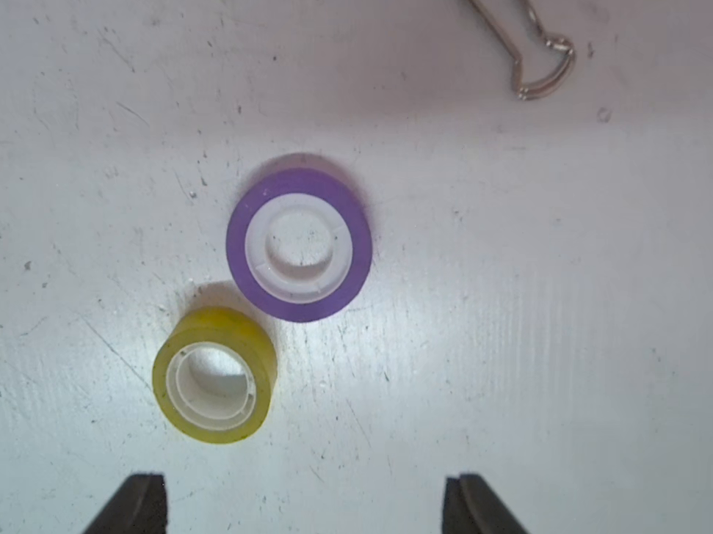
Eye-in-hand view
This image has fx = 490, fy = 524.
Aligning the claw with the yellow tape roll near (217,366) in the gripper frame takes 4 cm left and 6 cm down.
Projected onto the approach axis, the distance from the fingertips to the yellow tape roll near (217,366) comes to 10 cm.
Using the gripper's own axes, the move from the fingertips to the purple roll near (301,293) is 1 cm left, 2 cm down and 10 cm forward.
